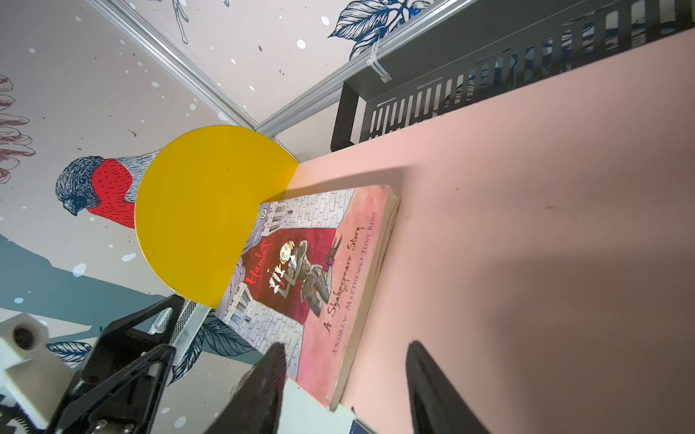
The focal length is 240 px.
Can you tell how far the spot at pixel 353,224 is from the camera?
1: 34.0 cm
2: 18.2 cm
2

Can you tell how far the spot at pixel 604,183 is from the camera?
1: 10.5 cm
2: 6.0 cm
1

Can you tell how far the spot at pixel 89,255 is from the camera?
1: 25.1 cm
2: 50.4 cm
2

